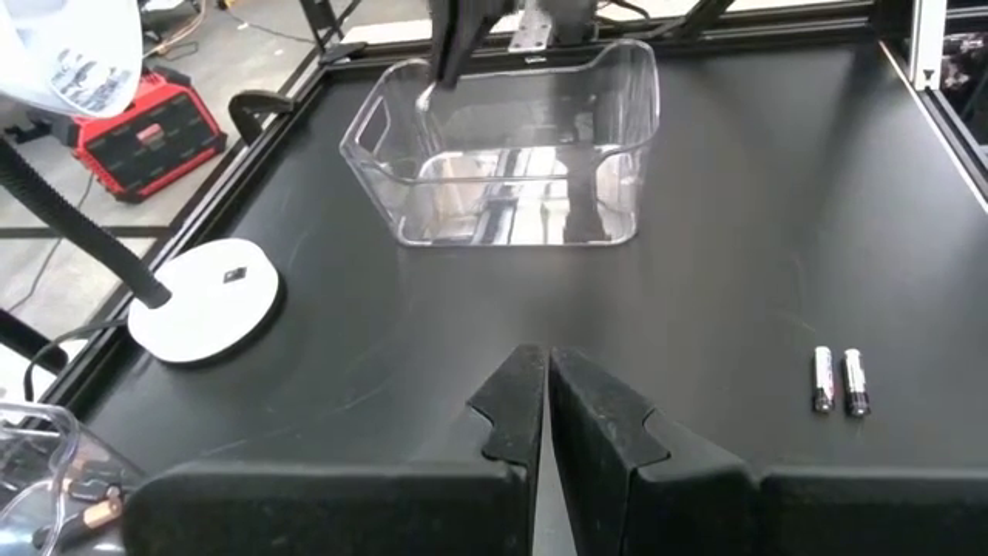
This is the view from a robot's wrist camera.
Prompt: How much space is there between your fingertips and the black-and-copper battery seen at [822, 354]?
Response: around 32 centimeters

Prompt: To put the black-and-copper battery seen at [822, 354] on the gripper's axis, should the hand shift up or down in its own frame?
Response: down

